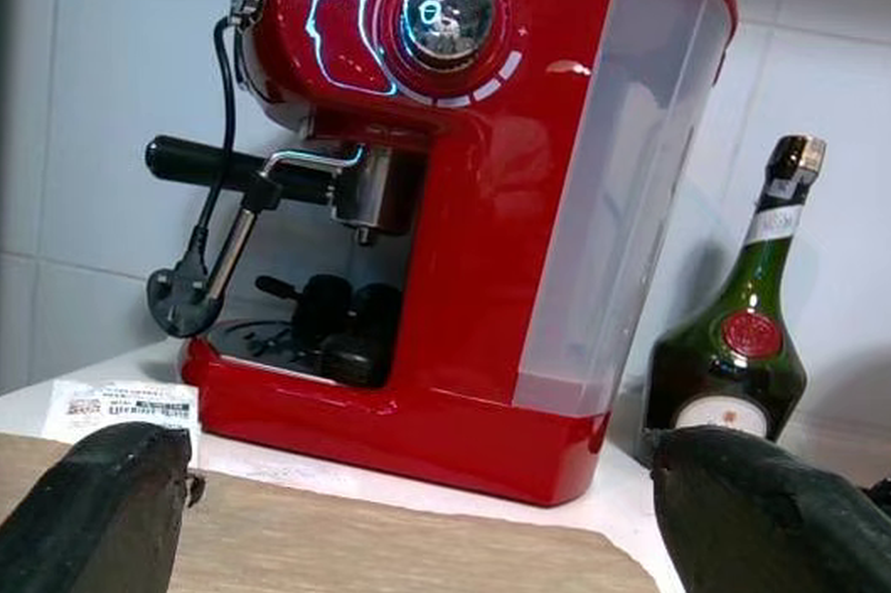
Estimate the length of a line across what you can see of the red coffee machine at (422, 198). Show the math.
True span ≈ 31.9 cm
Endpoints: (152, 140), (659, 250)
Span in the image = √((659 - 152)² + (250 - 140)²) = 519 px
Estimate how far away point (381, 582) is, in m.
0.251
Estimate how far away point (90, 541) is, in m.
0.065
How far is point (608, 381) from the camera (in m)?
0.377
